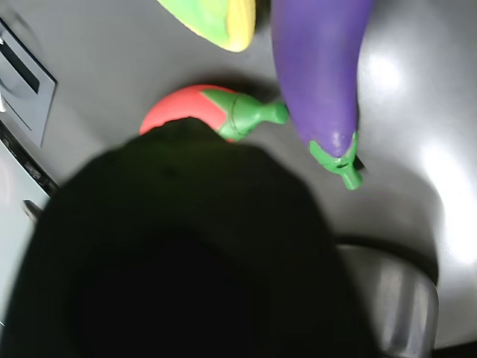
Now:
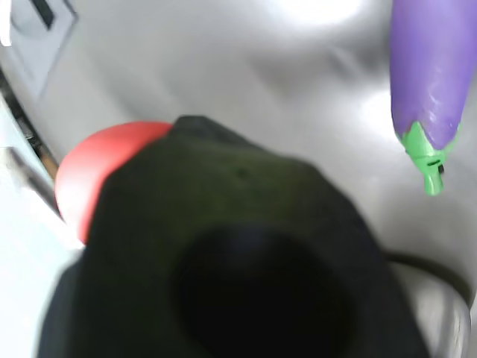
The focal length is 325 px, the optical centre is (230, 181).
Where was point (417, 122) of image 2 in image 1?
[313, 141]
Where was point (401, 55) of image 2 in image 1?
[284, 93]
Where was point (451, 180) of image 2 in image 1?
[373, 172]
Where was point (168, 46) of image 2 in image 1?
[130, 102]
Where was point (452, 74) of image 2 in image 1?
[327, 100]
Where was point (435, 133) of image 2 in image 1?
[330, 146]
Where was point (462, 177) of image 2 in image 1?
[383, 169]
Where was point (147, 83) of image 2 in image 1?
[123, 130]
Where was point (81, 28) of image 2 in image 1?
[63, 92]
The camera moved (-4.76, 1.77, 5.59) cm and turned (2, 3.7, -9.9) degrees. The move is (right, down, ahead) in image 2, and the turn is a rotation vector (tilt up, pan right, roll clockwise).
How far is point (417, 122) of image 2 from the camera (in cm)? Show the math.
Same point in image 1: (313, 141)
Lens distortion: too large to triangulate
Depth by eye: about 12.5 cm
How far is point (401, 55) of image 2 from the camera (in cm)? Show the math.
Same point in image 1: (284, 93)
Lens distortion: too large to triangulate
Depth by eye: about 11.2 cm
